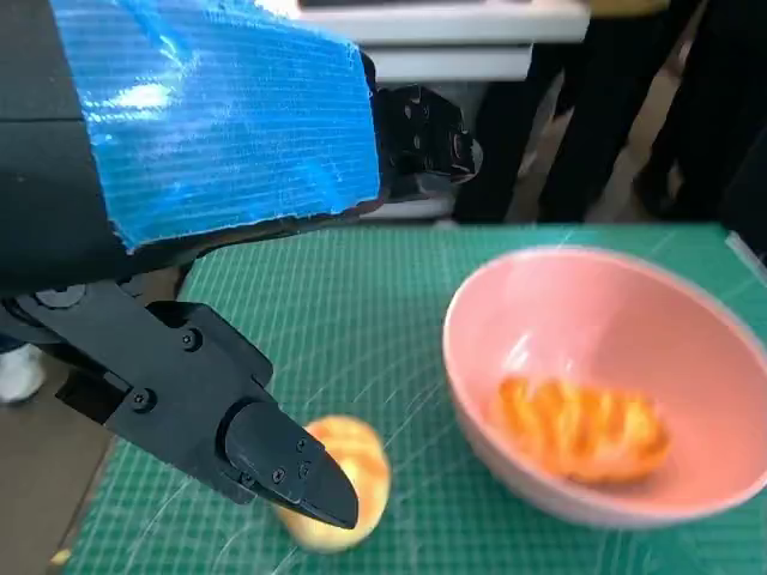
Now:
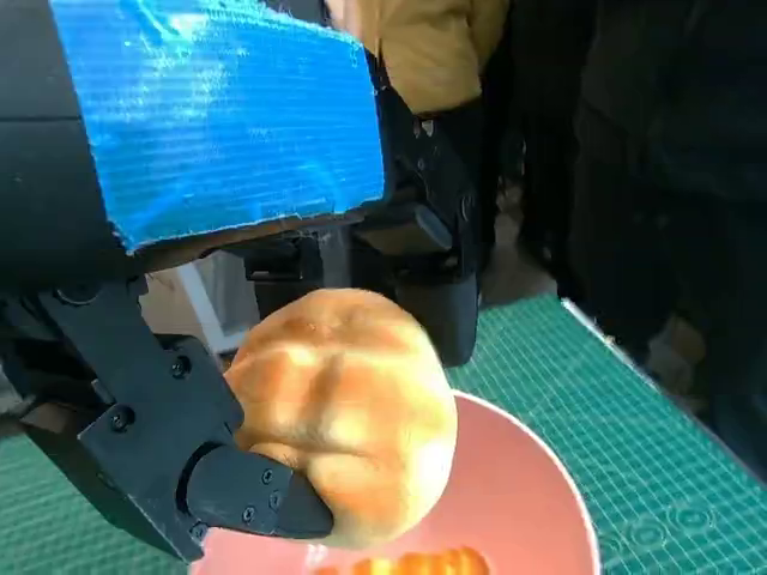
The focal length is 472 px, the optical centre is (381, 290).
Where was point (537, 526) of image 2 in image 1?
[710, 394]
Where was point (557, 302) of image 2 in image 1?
[723, 234]
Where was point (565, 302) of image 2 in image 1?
[730, 237]
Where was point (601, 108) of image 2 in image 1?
out of view
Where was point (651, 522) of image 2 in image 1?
out of view
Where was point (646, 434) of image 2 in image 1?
out of view
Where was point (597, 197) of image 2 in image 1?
out of view
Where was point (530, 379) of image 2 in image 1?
hidden
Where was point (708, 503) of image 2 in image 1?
out of view
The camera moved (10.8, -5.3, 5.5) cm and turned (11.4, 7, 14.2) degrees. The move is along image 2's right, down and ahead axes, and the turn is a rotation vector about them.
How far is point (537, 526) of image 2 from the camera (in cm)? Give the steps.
Same point in image 1: (710, 394)
Lens distortion: small
Without the rotation = (710, 394) rotated by (-11.4, -7, -14.2) degrees = (669, 408)
Shift in x = 669 - 537 = 132 px
Pixels from centre = 669 - 381 = 288 px
Depth = (focal length × move right - pixels from centre × move ahead) / shift = (472 × 10.8 - 288 × 5.5) / 132 = (5097.6 - 1584) / 132 = 3513.6 / 132 = 26.6 cm
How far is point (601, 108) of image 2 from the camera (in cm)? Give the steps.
Same point in image 1: out of view, so can't triangulate
Depth ≈ 52.3 cm
